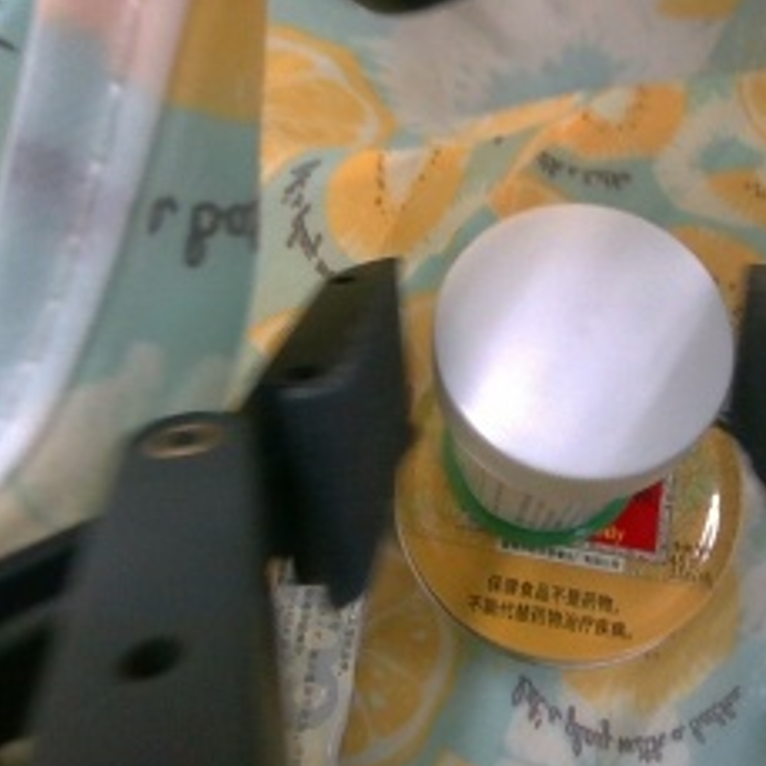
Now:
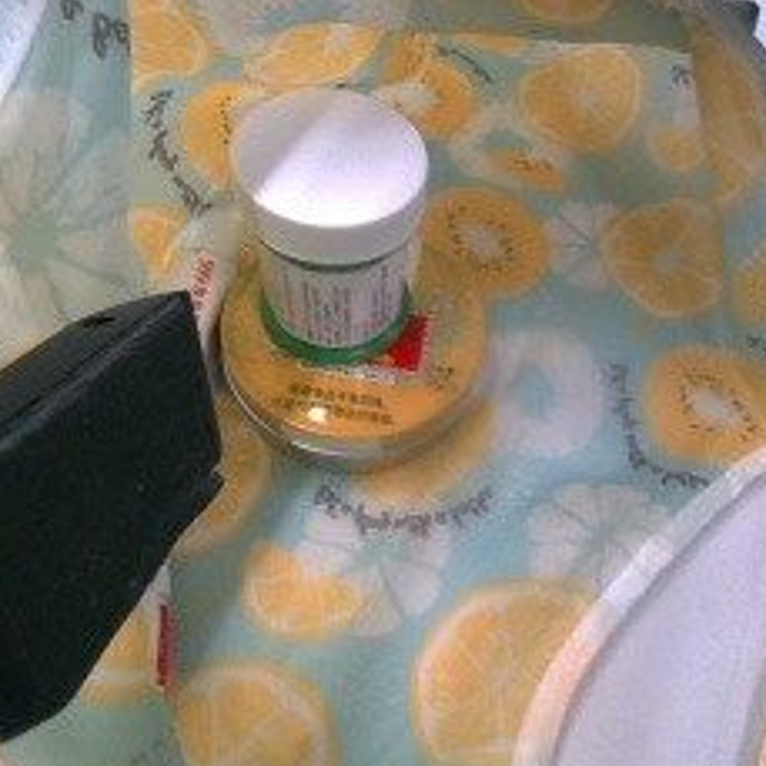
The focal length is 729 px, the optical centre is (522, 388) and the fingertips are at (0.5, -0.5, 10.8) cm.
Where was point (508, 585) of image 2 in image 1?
out of view
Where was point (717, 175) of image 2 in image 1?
out of view
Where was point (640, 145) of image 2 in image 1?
out of view
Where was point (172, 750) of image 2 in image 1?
out of view
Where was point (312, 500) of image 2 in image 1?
[510, 697]
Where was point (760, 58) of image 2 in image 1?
out of view
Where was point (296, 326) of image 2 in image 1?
[500, 510]
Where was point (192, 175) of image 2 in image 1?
[338, 255]
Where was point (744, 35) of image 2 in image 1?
out of view
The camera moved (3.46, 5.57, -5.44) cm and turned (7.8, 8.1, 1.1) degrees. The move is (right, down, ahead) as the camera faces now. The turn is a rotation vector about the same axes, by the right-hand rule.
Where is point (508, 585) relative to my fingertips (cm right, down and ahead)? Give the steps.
Match in image 1: out of view, so can't triangulate
Depth ≈ 19.0 cm
Right of the camera = (x - centre x) * depth / focal length = (508 - 522) * 19.0 / 729 = -0.4 cm
Down from the camera = (y - centre y) * depth / focal length = (585 - 388) * 19.0 / 729 = 5.1 cm
From the fingertips = (right, down, depth) - fingertips = (-0.4, 5.1, 19.0) - (0.5, -0.5, 10.8) = (-0.9, 5.6, 8.2) cm
Between the fingers? no
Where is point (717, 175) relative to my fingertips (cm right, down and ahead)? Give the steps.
Match in image 1: out of view, so can't triangulate
Depth ≈ 21.6 cm
Right of the camera = (x - centre x) * depth / focal length = (717 - 522) * 21.6 / 729 = 5.8 cm
Down from the camera = (y - centre y) * depth / focal length = (175 - 388) * 21.6 / 729 = -6.3 cm
From the fingertips = (right, down, depth) - fingertips = (5.8, -6.3, 21.6) - (0.5, -0.5, 10.8) = (5.3, -5.8, 10.8) cm
Between the fingers? no
